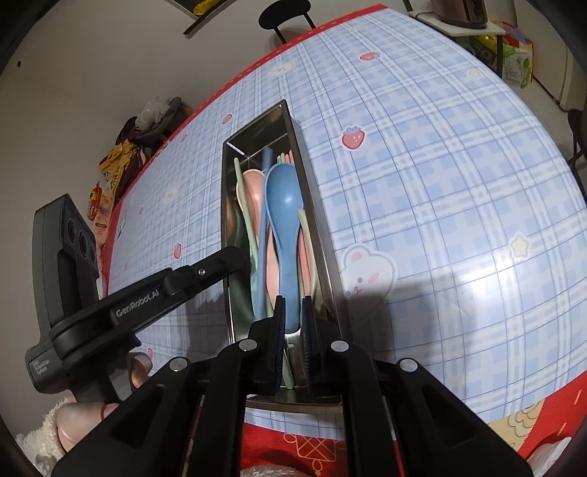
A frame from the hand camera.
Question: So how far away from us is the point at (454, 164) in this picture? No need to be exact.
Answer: It's 14 cm away.

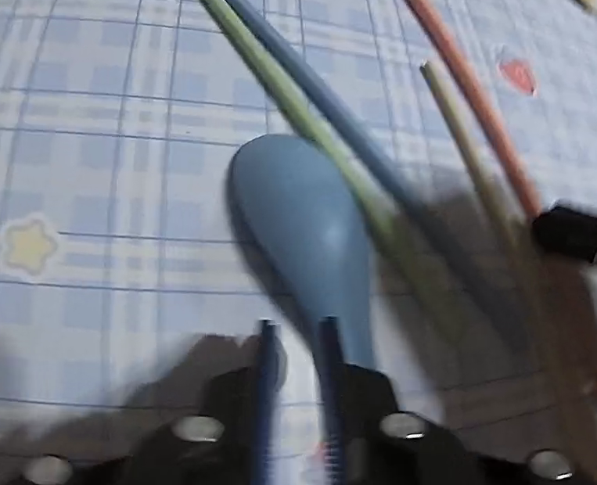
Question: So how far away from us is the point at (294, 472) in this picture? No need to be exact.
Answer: It's 13 cm away.

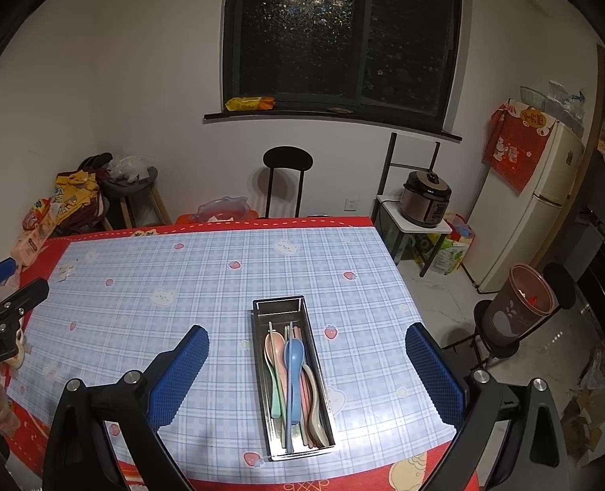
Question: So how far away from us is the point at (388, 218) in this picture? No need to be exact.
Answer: It's 146 cm away.

